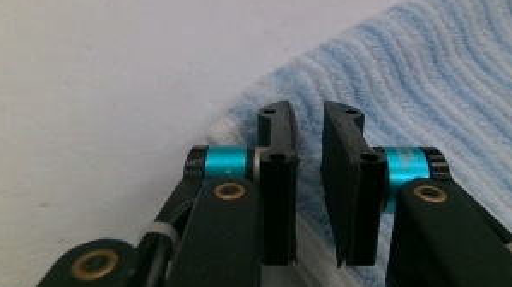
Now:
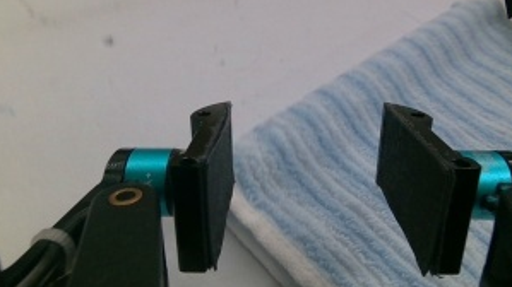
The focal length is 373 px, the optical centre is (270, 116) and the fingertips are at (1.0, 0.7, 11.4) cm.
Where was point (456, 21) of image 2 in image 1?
out of view
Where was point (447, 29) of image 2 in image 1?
out of view
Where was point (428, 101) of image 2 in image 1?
[498, 50]
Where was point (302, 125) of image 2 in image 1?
[336, 71]
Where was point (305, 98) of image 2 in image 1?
[344, 34]
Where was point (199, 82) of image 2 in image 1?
[215, 5]
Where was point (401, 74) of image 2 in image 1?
[470, 12]
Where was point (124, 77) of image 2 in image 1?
out of view
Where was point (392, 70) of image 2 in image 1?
[460, 6]
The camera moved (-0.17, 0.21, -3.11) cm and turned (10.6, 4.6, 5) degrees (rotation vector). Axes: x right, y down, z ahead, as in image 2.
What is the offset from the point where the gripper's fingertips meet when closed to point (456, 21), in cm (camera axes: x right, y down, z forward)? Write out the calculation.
Same point in image 1: out of view, so can't triangulate
Depth ≈ 24.2 cm
Right of the camera = (x - centre x) × depth / focal length = (456 - 270) × 24.2 / 373 = 12.1 cm
Down from the camera = (y - centre y) × depth / focal length = (21 - 116) × 24.2 / 373 = -6.2 cm
From the fingertips = (right, down, depth) - fingertips = (12.1, -6.2, 24.2) - (1.0, 0.7, 11.4) = (11.1, -6.9, 12.8) cm
Between the fingers? no
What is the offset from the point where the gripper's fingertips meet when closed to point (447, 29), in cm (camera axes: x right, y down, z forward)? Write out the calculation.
Same point in image 1: out of view, so can't triangulate
Depth ≈ 23.1 cm
Right of the camera = (x - centre x) × depth / focal length = (447 - 270) × 23.1 / 373 = 11.0 cm
Down from the camera = (y - centre y) × depth / focal length = (29 - 116) × 23.1 / 373 = -5.4 cm
From the fingertips = (right, down, depth) - fingertips = (11.0, -5.4, 23.1) - (1.0, 0.7, 11.4) = (10.0, -6.1, 11.7) cm
Between the fingers? no
